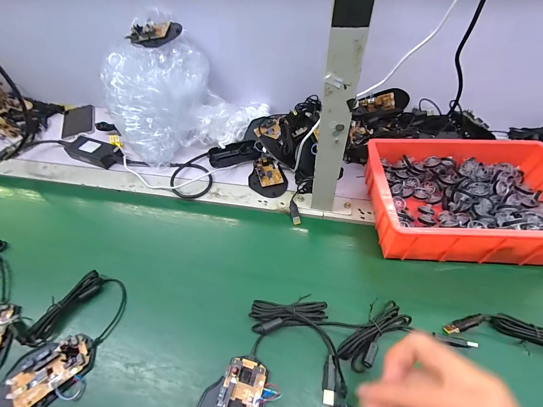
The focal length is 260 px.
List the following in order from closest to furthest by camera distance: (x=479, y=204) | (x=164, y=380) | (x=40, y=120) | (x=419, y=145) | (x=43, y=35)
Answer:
(x=164, y=380)
(x=479, y=204)
(x=419, y=145)
(x=40, y=120)
(x=43, y=35)

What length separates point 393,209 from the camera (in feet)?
1.137

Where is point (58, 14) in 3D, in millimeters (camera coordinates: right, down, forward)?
(-625, -555, 751)

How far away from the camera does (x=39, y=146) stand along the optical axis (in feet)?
2.035

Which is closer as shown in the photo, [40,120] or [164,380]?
[164,380]

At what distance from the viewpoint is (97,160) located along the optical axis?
54.3 centimetres

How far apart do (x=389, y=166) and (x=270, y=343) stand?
0.351 meters

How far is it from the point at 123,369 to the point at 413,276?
423 mm

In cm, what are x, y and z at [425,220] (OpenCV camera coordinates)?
(25.0, 2.7, 41.5)

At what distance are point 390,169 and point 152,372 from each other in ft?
1.549

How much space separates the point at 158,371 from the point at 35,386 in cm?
14.1

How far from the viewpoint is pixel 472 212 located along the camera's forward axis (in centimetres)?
40.3

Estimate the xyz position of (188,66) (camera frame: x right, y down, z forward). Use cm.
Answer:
(-15.8, -25.9, 48.4)

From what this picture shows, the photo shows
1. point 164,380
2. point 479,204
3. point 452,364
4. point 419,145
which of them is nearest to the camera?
point 452,364

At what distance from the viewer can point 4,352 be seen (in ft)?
1.079

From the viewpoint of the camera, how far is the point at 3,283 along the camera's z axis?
1.275 ft

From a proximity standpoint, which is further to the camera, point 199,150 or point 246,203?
point 199,150

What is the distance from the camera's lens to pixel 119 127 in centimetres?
53.1

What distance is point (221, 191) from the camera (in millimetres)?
498

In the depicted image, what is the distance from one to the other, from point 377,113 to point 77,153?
2.122 ft

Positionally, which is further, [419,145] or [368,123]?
[368,123]

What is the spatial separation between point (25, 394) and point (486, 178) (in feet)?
2.320

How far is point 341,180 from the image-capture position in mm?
509
